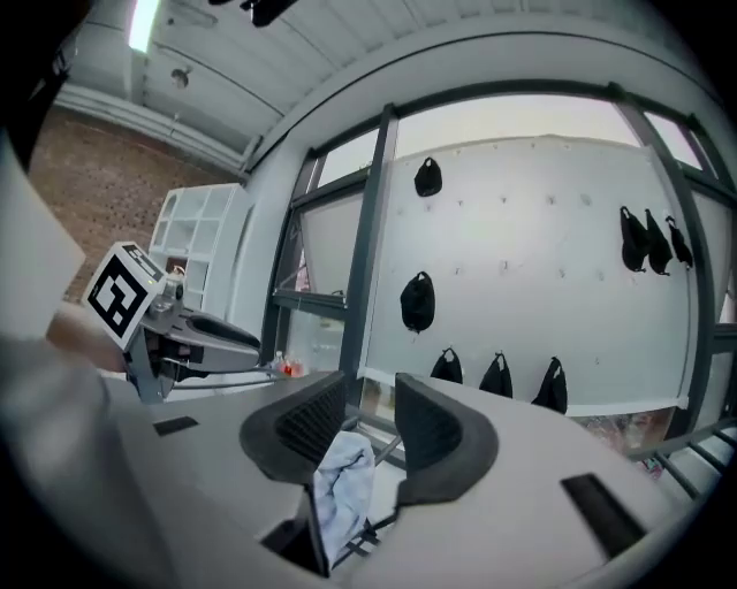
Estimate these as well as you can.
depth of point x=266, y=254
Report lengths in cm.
Approximately 130.3 centimeters.

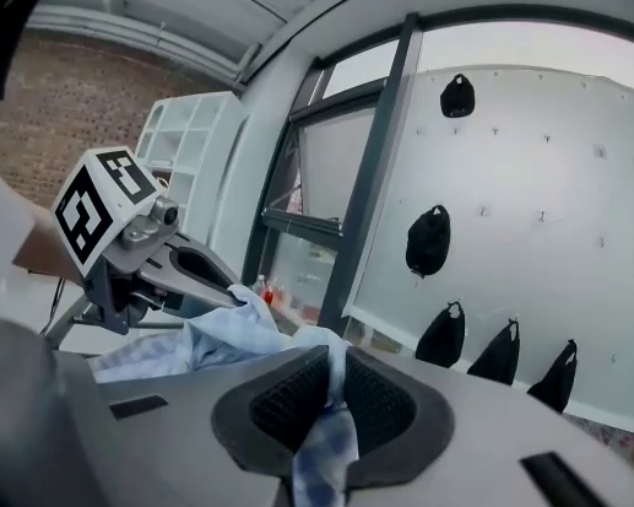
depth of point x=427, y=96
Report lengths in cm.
Approximately 60.7 centimeters.

